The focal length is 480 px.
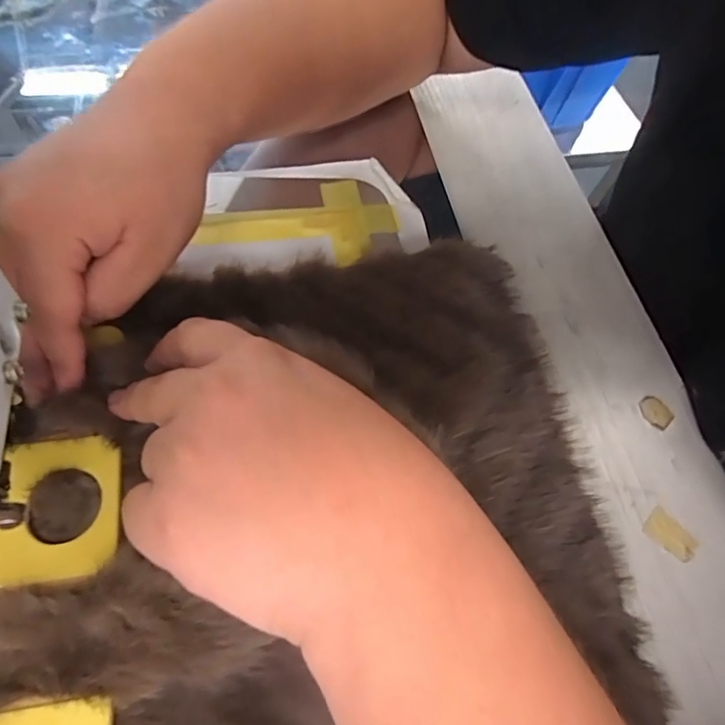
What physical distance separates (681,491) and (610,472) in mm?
37

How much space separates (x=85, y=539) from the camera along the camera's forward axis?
19.2cm

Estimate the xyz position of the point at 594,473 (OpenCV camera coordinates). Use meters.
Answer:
(0.127, 0.062, 0.277)

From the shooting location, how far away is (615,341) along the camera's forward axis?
0.321m

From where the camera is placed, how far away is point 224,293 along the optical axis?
25.3 cm

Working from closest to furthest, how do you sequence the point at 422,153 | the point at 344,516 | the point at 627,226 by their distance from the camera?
the point at 344,516
the point at 627,226
the point at 422,153

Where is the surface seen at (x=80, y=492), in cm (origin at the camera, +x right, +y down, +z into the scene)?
(-12.6, 5.8, 20.0)

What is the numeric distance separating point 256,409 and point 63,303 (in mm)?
114

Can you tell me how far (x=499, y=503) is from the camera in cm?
22.4

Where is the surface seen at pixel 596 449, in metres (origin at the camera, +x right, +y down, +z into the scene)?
(0.131, 0.050, 0.285)

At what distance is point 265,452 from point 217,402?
23 mm

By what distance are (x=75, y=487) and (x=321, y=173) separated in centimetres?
24.4

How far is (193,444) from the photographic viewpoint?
0.141 metres

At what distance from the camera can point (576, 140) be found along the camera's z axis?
2.717 feet

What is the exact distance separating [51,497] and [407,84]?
338mm

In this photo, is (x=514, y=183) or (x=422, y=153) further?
(x=422, y=153)

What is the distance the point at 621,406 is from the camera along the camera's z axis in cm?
29.7

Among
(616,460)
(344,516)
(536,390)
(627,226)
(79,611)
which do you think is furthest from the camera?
(627,226)

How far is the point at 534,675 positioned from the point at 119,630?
0.139 metres

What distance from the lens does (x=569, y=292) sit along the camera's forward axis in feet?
1.095

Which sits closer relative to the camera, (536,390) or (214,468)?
(214,468)

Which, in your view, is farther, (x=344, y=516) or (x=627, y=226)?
(x=627, y=226)

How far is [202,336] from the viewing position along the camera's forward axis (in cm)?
18.6
